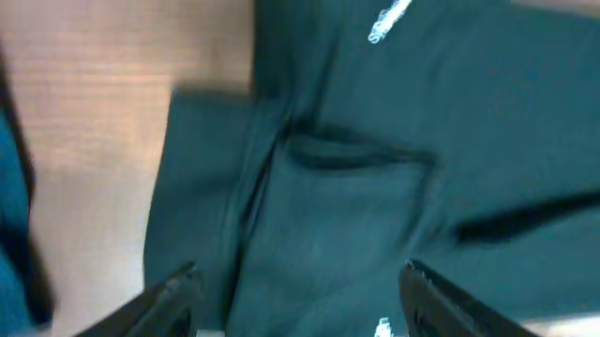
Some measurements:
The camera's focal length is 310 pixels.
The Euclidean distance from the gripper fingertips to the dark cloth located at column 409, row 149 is 8 inches.
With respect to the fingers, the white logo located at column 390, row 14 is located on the right.
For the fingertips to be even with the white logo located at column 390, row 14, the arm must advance 9 inches.
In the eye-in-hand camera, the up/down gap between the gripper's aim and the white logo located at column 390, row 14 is 3 inches up.
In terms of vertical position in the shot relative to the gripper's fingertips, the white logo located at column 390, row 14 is further up.
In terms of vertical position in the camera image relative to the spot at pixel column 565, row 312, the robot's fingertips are further up.
